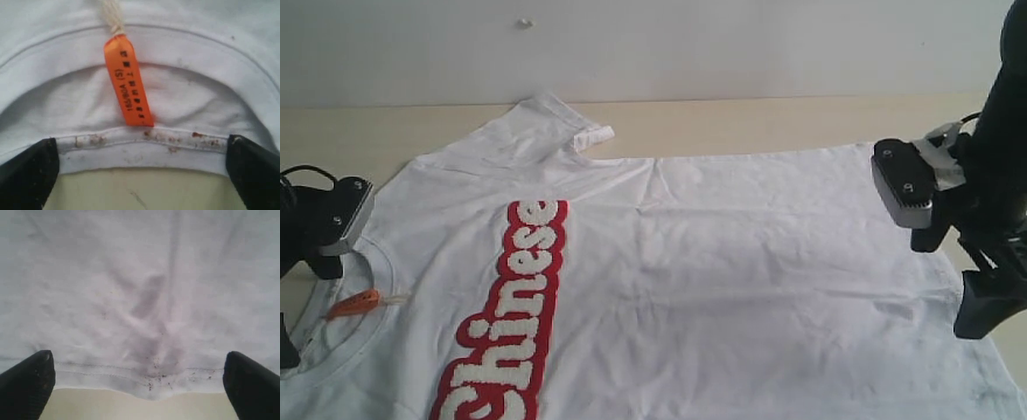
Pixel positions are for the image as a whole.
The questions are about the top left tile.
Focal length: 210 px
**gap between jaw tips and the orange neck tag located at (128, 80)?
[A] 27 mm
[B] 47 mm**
[B] 47 mm

